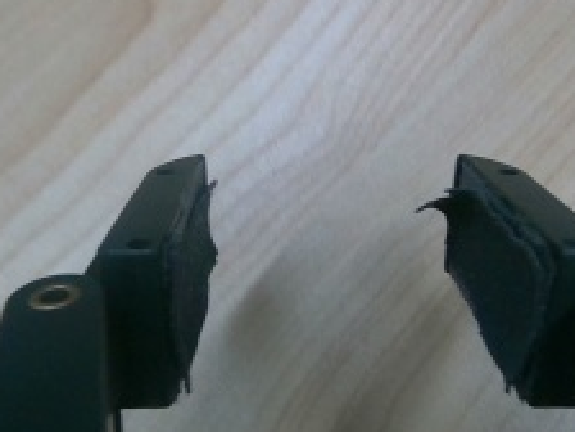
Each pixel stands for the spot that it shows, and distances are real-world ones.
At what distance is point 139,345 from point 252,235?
52mm

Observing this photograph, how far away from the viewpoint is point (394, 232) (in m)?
0.123

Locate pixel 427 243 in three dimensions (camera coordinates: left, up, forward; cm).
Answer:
(-3.0, -0.6, 12.1)

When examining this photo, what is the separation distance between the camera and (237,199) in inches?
5.12

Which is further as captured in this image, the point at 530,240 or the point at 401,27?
the point at 401,27

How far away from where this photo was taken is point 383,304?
0.384 feet

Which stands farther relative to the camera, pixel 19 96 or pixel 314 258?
pixel 19 96

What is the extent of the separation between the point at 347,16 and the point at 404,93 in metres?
0.028

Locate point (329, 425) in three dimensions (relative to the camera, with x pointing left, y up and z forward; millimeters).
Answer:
(-8, -41, 109)

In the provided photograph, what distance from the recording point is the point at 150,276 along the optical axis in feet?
0.245

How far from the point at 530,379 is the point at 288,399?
0.049 m

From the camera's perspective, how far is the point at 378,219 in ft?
0.408

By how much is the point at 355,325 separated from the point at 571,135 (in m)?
0.066

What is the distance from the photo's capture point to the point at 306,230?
125 millimetres

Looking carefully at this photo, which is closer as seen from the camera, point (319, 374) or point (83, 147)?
point (319, 374)

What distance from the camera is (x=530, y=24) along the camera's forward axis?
5.48 inches

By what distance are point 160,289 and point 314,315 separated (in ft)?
0.162

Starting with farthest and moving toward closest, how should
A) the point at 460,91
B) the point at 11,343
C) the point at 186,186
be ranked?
the point at 460,91 > the point at 186,186 > the point at 11,343

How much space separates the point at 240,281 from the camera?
122mm

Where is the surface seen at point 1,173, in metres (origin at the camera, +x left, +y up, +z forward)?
(0.072, 0.011, 0.140)

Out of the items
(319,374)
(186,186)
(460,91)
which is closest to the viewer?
(186,186)

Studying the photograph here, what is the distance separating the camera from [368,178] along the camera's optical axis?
0.128 metres

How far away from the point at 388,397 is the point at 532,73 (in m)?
0.084
